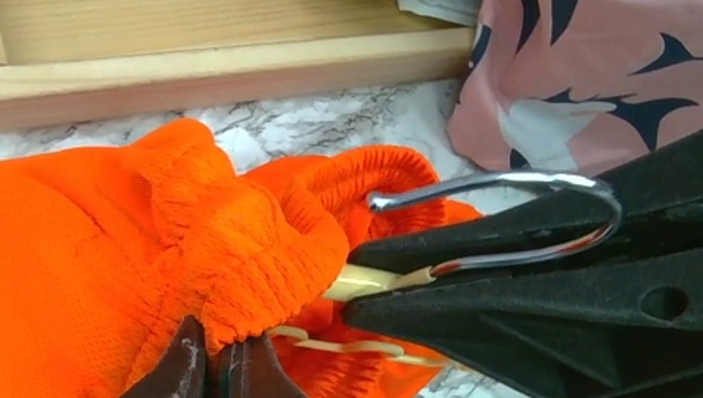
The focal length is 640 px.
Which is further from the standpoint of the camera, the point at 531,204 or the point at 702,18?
the point at 702,18

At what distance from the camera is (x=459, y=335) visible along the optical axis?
186 millimetres

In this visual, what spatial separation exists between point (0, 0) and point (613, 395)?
34.0 cm

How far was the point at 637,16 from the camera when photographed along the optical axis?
351mm

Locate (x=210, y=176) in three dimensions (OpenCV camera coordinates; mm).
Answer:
(-34, -5, 152)

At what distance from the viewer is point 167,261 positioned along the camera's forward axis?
0.147 metres

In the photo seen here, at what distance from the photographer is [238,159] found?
1.272 feet

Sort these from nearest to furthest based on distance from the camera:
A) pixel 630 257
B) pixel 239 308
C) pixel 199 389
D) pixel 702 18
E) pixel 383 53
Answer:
pixel 199 389
pixel 239 308
pixel 630 257
pixel 702 18
pixel 383 53

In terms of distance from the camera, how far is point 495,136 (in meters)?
0.451

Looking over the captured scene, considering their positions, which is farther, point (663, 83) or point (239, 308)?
point (663, 83)

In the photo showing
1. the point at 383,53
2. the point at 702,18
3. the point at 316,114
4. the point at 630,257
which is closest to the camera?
the point at 630,257

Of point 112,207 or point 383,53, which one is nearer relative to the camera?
point 112,207

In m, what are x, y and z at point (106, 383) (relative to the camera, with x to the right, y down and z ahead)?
(-0.061, 0.046, 0.150)

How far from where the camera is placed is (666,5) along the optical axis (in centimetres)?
34.3

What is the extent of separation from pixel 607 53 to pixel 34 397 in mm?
340

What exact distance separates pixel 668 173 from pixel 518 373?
2.74 inches

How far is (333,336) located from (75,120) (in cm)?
22.0

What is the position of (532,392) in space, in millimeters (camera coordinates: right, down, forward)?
(54, 59, 199)

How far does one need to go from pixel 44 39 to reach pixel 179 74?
0.084 meters

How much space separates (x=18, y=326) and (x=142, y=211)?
0.141 feet

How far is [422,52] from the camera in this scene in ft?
1.350

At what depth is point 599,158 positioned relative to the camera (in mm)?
473

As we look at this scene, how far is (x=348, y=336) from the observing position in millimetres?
197
